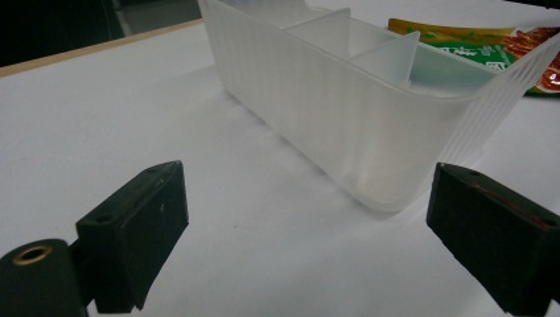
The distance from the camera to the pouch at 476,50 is 320 millimeters.
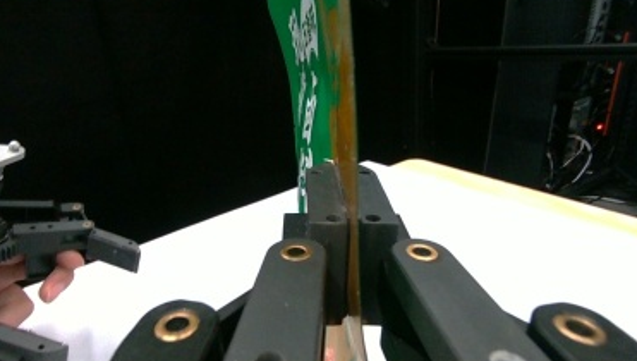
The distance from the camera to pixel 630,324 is 266 millimeters.
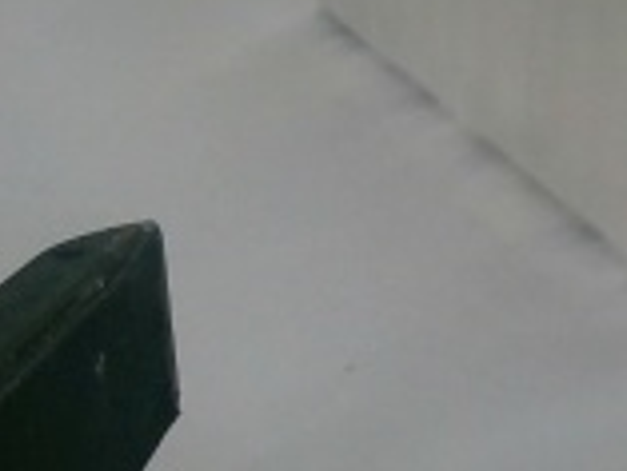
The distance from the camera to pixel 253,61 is 302 millimeters.
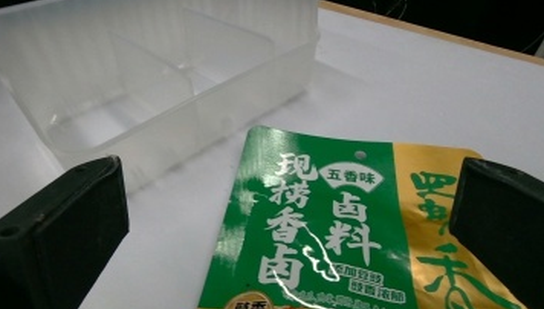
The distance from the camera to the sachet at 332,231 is 183 millimeters.
